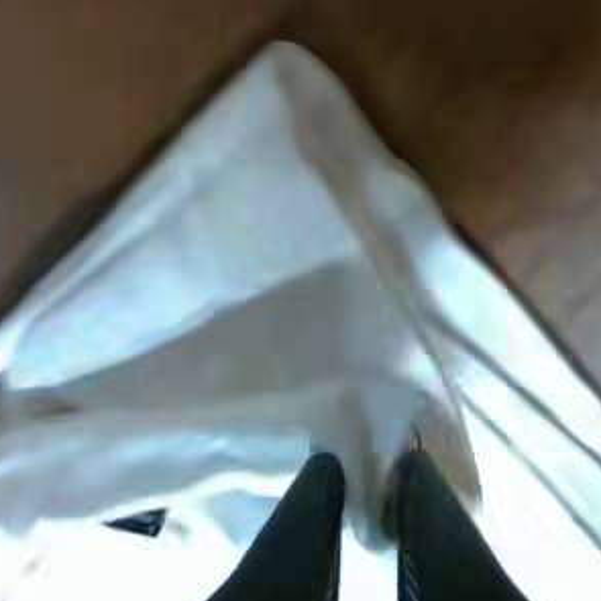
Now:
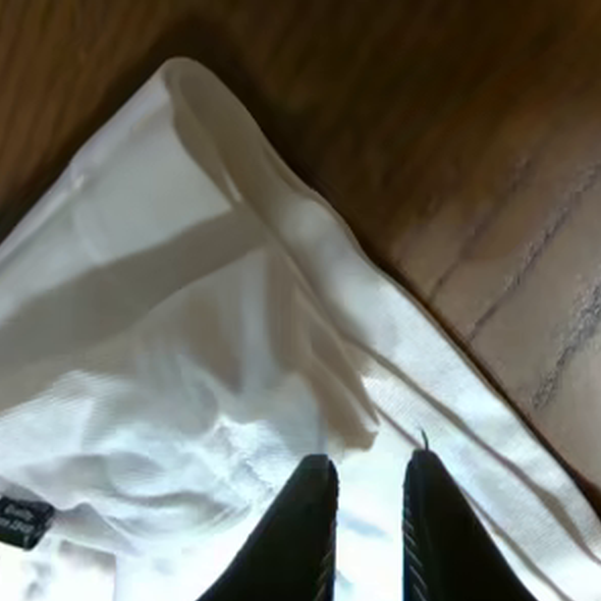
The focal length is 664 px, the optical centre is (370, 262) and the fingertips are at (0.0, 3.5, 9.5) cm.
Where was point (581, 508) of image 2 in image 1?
out of view
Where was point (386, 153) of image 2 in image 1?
[478, 131]
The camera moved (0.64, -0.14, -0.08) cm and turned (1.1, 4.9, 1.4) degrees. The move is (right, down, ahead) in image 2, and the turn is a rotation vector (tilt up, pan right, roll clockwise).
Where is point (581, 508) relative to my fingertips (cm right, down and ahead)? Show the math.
Match in image 1: out of view, so can't triangulate
Estimated depth ≈ 13.4 cm
Right of the camera = (x - centre x) · depth / focal length = (581 - 370) · 13.4 / 664 = 4.3 cm
Down from the camera = (y - centre y) · depth / focal length = (508 - 262) · 13.4 / 664 = 5.0 cm
Offset = (right, down, depth) - fingertips = (4.3, 5.0, 13.4) - (0.0, 3.5, 9.5) = (4.3, 1.5, 3.9) cm
Would the fingertips close on that exact spot? no
